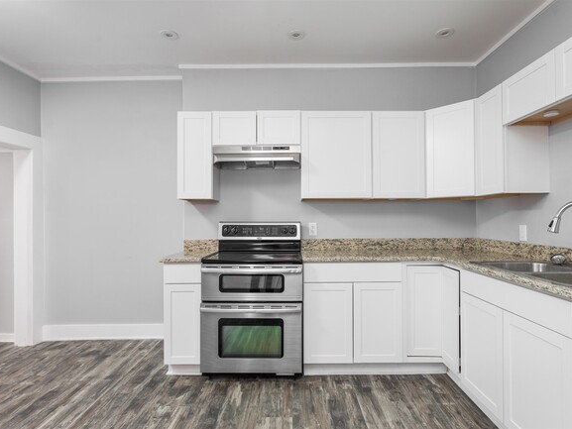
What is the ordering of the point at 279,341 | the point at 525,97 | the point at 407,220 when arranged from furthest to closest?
1. the point at 407,220
2. the point at 279,341
3. the point at 525,97

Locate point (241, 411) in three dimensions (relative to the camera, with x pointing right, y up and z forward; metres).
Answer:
(-0.29, -1.30, 2.12)

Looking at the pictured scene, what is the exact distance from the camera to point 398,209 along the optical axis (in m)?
3.16

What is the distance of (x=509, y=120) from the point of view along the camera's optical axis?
7.09 ft

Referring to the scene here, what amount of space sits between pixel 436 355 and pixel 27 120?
443 cm

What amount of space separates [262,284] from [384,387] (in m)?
1.19

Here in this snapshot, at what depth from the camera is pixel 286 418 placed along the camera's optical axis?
203 centimetres

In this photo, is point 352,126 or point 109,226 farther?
point 109,226

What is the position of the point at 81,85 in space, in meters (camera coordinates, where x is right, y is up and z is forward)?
(-2.18, 1.38, 3.49)

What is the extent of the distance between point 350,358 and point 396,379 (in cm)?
39

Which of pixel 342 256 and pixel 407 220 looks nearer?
pixel 342 256

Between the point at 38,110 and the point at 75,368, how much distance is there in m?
2.65

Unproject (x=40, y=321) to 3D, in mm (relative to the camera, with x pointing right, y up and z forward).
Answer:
(-2585, -1128, 3447)

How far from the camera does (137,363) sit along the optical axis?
288 centimetres

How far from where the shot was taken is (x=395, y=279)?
2531 millimetres

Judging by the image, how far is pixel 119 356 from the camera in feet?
9.94

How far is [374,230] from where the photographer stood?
10.3 feet

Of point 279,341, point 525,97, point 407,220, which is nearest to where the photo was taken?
point 525,97

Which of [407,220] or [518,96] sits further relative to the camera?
[407,220]

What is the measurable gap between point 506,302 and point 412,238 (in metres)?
1.44

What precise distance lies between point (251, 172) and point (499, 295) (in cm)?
223

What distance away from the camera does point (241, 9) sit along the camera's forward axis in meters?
2.33

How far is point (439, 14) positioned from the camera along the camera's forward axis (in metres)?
2.38
